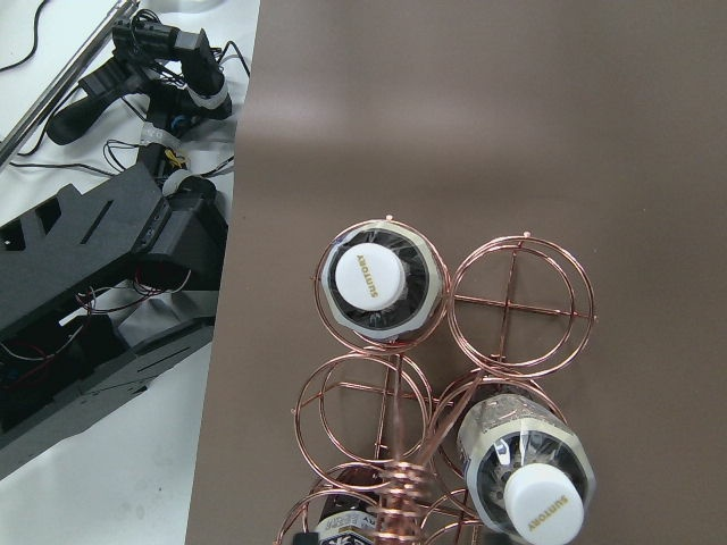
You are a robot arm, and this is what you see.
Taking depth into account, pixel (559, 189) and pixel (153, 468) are 514 mm apart.
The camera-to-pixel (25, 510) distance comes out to 619 mm.
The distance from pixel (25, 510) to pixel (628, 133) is 751 mm.
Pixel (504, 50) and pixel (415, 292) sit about 272 mm from each other.
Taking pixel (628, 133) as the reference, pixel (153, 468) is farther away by 174 mm.
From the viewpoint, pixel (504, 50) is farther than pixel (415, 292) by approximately 165 mm.
